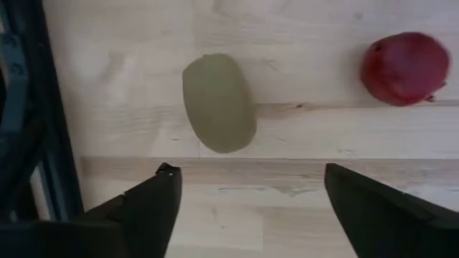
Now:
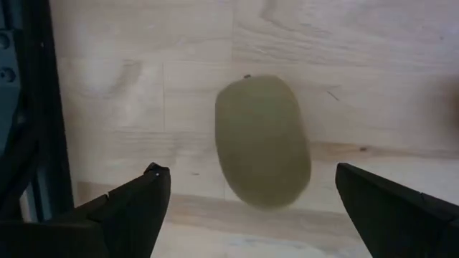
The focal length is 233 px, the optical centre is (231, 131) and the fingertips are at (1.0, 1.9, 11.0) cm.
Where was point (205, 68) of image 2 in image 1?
[174, 54]
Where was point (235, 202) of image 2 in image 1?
[208, 158]
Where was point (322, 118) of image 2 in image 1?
[265, 85]
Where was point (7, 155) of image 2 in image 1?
[21, 136]
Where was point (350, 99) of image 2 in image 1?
[284, 68]
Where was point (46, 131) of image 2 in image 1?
[51, 114]
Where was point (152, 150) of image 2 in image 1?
[139, 124]
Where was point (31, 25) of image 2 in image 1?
[32, 28]
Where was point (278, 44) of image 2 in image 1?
[227, 30]
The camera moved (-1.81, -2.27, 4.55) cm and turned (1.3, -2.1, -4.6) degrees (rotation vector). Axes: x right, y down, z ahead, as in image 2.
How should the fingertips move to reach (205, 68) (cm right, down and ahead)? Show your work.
Match in image 1: (174, 54)
Lens distortion: small
Corrected for the turn = (174, 54) rotated by (-1.3, 2.1, 4.6) degrees = (189, 56)
Shift in x = 189 - 205 = -16 px
Pixels from centre = 189 - 231 = -42 px
Depth = (focal length * move right - pixels from centre * move ahead) / shift = (233 * (-1.81) - (-42) * 4.55) / (-16) = (-421.73 - (-191.1)) / (-16) = -230.63 / (-16) = 14.4 cm
Right of the camera = (x - centre x) * depth / focal length = (205 - 231) * 14.4 / 233 = -1.6 cm
Down from the camera = (y - centre y) * depth / focal length = (68 - 131) * 14.4 / 233 = -3.9 cm
From the fingertips = (right, down, depth) - fingertips = (-1.6, -3.9, 14.4) - (1.0, 1.9, 11.0) = (-2.6, -5.8, 3.4) cm
Would closing now pinch that exact spot? no
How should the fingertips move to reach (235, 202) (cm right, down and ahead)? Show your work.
Match in image 1: (208, 158)
Lens distortion: small
Corrected for the turn = (208, 158) rotated by (-1.3, 2.1, 4.6) degrees = (214, 162)
Shift in y = 162 - 202 = -40 px
Pixels from centre = 162 - 131 = 31 px
Depth = (focal length * move down - pixels from centre * move ahead) / shift = (233 * (-2.27) - 31 * 4.55) / (-40) = (-528.91 - 141.05) / (-40) = -669.96 / (-40) = 16.7 cm
Right of the camera = (x - centre x) * depth / focal length = (235 - 231) * 16.7 / 233 = 0.3 cm
Down from the camera = (y - centre y) * depth / focal length = (202 - 131) * 16.7 / 233 = 5.1 cm
From the fingertips = (right, down, depth) - fingertips = (0.3, 5.1, 16.7) - (1.0, 1.9, 11.0) = (-0.7, 3.2, 5.7) cm
Would closing now pinch that exact spot? no
